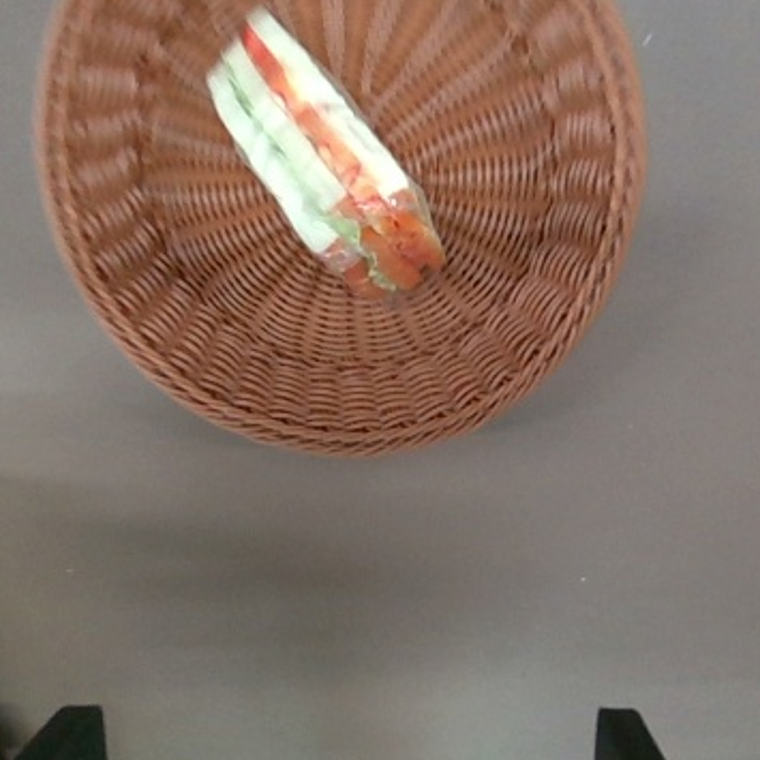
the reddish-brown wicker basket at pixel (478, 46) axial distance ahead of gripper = 11.5 inches
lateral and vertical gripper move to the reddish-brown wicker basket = 1.7 inches to the right, 8.4 inches up
